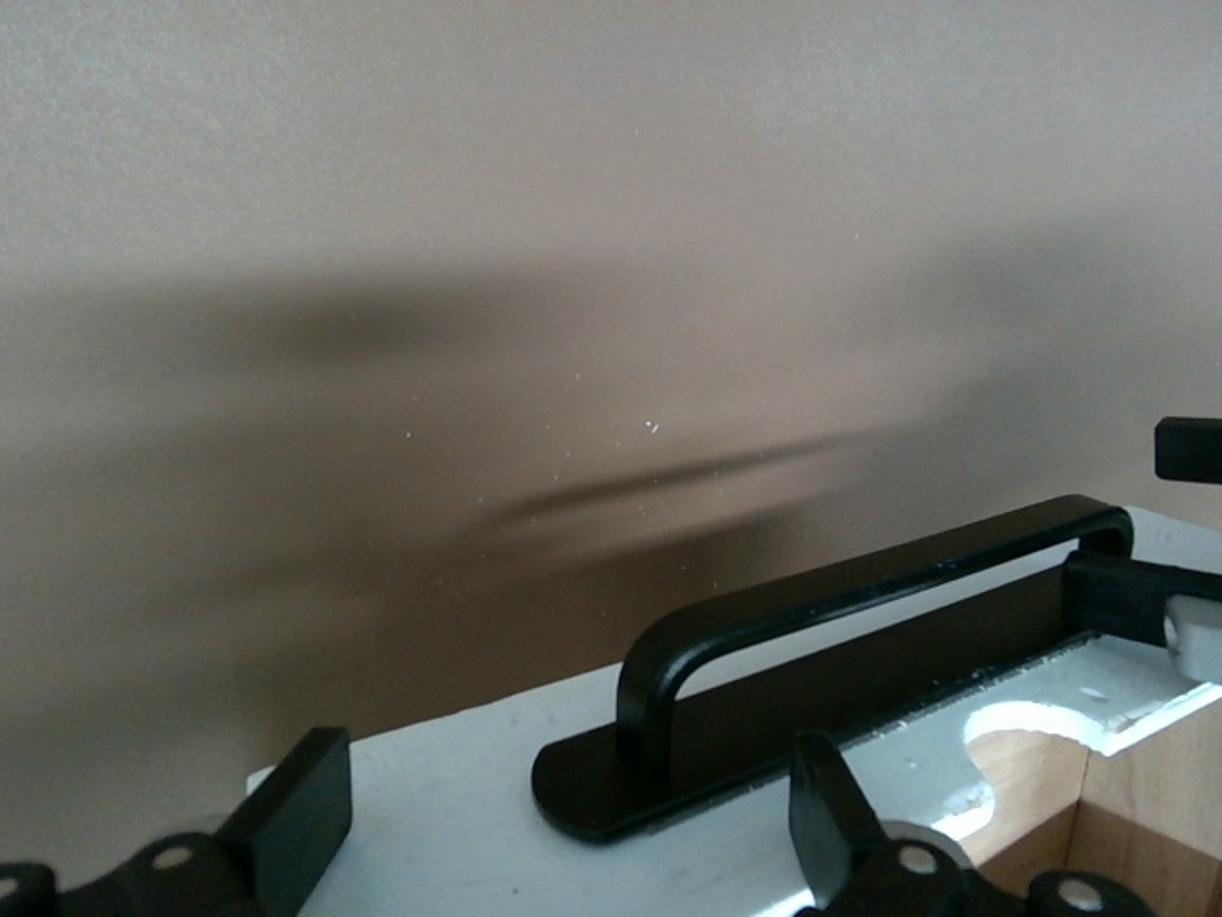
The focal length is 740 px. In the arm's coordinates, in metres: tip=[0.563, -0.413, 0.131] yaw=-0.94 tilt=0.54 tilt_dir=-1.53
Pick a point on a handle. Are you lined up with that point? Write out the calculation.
Handle: at (722, 625)
Spot straight below the gripper: (420, 507)
Gap right in the picture ≈ 0.042 m
Gap up in the picture ≈ 0.017 m (measured in the arm's xy plane; from this camera angle, the point appears below the landing spot)
Picture right, in the arm's axes = (cos(yaw), sin(yaw)) = (cos(-0.94), sin(-0.94)) = (0.590, -0.808)
Picture up, in the arm's axes = (-sin(yaw), cos(yaw)) = (0.808, 0.590)
Move = gap right × picture right + gap up × picture up = 0.042 × (0.590, -0.808) + 0.017 × (0.808, 0.590) = (0.039, -0.024) m
Target = tip + move = (0.563, -0.413) + (0.039, -0.024) = (0.602, -0.437) m
Distance to move = √(0.039² + (-0.024)²) = 0.046 m
Lined up (within 0.02 m)? 0.046 ≥ 0.02, so no
